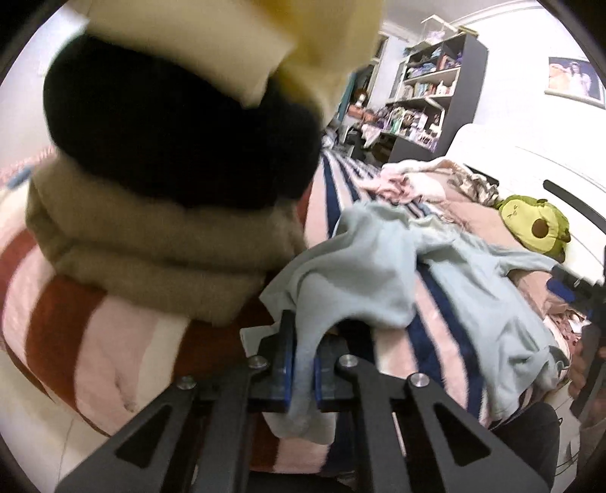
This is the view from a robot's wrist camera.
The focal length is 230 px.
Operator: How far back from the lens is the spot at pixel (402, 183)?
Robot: 75.4 centimetres, roughly.
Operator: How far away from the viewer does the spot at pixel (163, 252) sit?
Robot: The camera is 12.7 centimetres from the spot at pixel (163, 252).
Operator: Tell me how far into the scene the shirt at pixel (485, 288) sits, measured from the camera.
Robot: 28.8 centimetres, roughly.
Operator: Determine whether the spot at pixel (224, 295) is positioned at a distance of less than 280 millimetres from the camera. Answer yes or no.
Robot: Yes.
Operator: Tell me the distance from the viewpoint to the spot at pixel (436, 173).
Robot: The depth is 105.0 centimetres.
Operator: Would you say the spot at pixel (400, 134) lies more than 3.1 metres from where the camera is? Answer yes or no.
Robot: No.
